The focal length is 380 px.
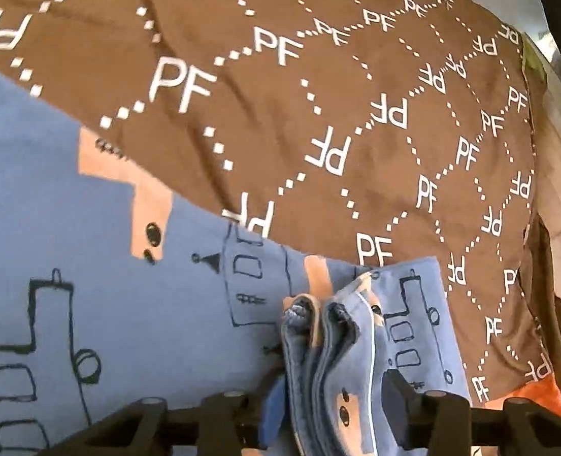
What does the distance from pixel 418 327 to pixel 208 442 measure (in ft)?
0.529

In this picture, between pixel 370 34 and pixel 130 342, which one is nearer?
pixel 130 342

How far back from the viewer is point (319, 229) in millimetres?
216

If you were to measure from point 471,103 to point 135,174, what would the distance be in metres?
0.319

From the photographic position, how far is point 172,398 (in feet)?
0.388

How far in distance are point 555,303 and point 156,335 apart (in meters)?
0.424

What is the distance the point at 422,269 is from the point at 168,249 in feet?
0.498

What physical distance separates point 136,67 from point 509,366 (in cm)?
36.9

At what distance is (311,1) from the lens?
10.20 inches

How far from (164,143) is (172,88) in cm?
2.8

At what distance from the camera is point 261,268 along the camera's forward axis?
17.2cm

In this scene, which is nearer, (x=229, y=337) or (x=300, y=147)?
(x=229, y=337)

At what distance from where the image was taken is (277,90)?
196 mm

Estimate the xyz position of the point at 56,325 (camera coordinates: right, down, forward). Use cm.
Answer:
(-7.0, 2.6, 9.9)

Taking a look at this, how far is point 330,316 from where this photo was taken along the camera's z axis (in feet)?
0.475

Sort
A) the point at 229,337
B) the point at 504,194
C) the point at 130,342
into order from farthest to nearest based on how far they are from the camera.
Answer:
1. the point at 504,194
2. the point at 229,337
3. the point at 130,342

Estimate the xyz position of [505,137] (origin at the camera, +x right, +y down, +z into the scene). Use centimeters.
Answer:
(22.6, -10.3, 33.5)

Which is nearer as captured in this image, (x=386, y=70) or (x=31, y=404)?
(x=31, y=404)

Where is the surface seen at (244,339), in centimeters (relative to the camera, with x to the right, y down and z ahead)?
(-1.5, 4.5, 15.0)

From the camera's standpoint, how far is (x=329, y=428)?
0.430 ft

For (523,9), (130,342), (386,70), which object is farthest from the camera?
(523,9)

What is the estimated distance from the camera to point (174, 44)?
163 millimetres

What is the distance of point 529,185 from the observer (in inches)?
13.56
